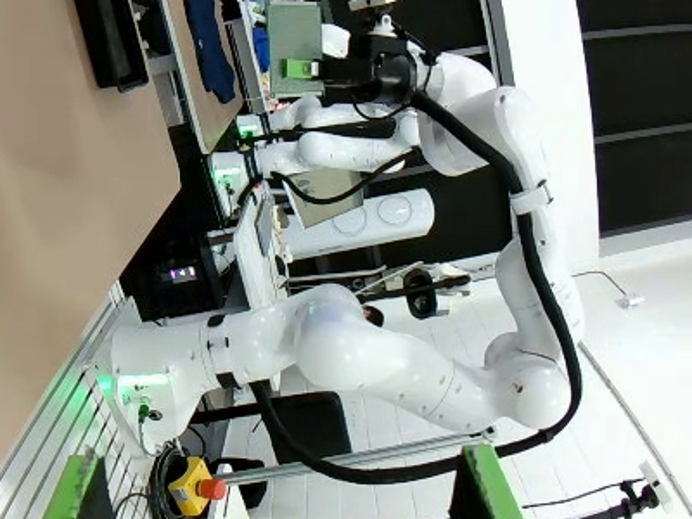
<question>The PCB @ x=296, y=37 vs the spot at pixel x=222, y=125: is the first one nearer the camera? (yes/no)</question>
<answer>Yes.</answer>
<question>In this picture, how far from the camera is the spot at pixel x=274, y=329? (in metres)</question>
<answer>0.906 metres.</answer>
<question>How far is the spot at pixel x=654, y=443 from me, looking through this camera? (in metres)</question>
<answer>3.025 metres.</answer>
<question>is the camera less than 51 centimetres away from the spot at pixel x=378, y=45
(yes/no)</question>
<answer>No.</answer>
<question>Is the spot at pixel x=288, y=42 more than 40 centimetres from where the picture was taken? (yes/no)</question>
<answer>Yes.</answer>
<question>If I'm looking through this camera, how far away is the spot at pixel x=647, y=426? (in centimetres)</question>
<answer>316.7 centimetres.</answer>
